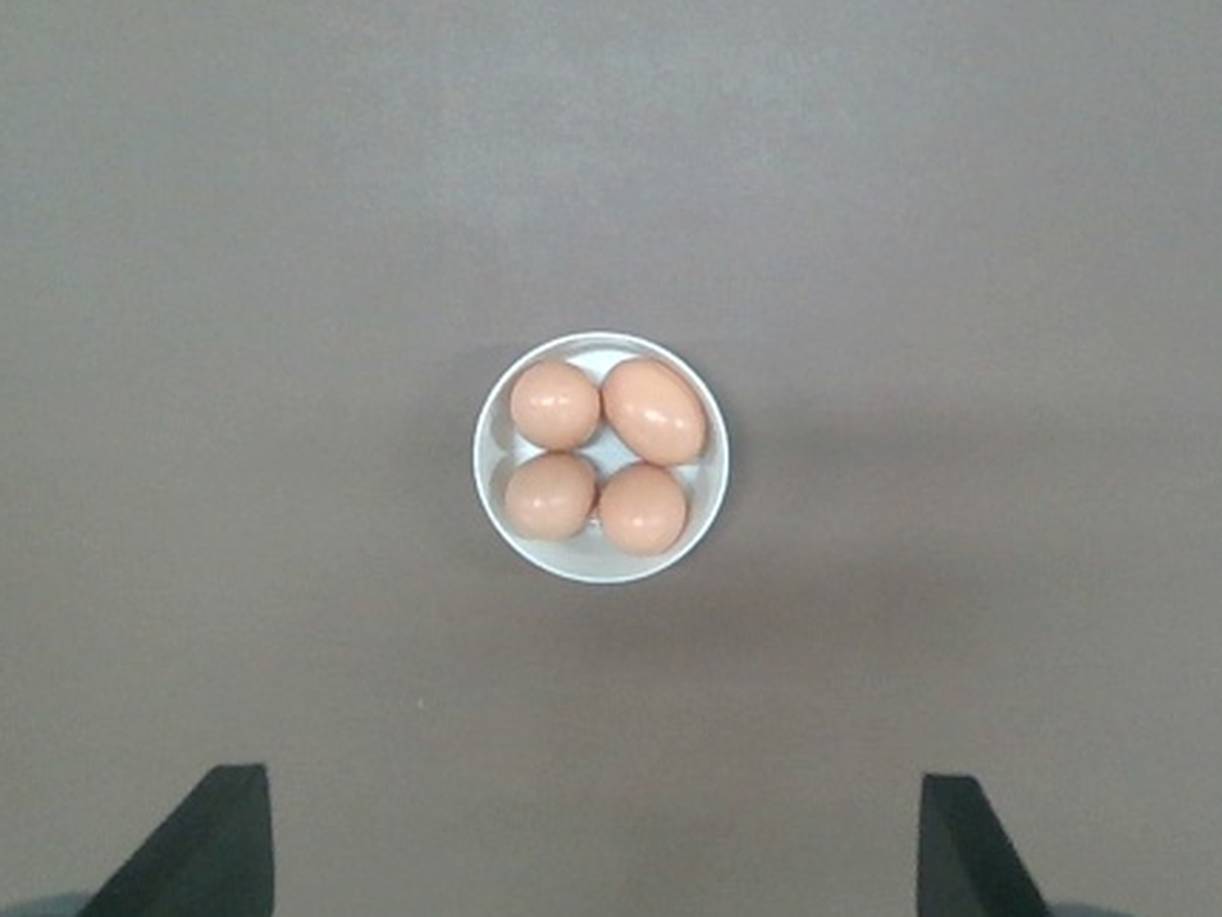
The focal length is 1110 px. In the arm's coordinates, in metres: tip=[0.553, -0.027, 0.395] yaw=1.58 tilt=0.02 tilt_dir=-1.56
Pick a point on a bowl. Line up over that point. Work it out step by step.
Bowl: pixel (586, 558)
Going straight down, the gripper lands at: (663, 438)
Offset right in the image ~ -0.038 m
Offset up in the image ~ -0.058 m
Image right, in the arm's axes = (cos(yaw), sin(yaw)) = (cos(1.58), sin(1.58)) = (-0.009, 1.000)
Image up, in the arm's axes = (-sin(yaw), cos(yaw)) = (-1.000, -0.009)
Move = offset right * image right + offset up * image up = -0.038 * (-0.009, 1.000) + (-0.058) * (-1.000, -0.009) = (0.058, -0.037) m
Target = tip + move = (0.553, -0.027) + (0.058, -0.037) = (0.611, -0.064) m
Distance to move = sqrt(0.058**2 + (-0.037)**2) = 0.069 m
Lined up before the move (within 0.02 m)? 0.069 >= 0.02, so no
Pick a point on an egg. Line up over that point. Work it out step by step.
Egg: pixel (649, 401)
Going straight down, the gripper lands at: (663, 438)
Offset right in the image ~ -0.006 m
Offset up in the image ~ 0.018 m
Image right, in the arm's axes = (cos(yaw), sin(yaw)) = (cos(1.58), sin(1.58)) = (-0.009, 1.000)
Image up, in the arm's axes = (-sin(yaw), cos(yaw)) = (-1.000, -0.009)
Move = offset right * image right + offset up * image up = -0.006 * (-0.009, 1.000) + 0.018 * (-1.000, -0.009) = (-0.018, -0.006) m
Target = tip + move = (0.553, -0.027) + (-0.018, -0.006) = (0.535, -0.033) m
Distance to move = sqrt((-0.018)**2 + (-0.006)**2) = 0.019 m
Lined up before the move (within 0.02 m)? 0.019 < 0.02, so yes
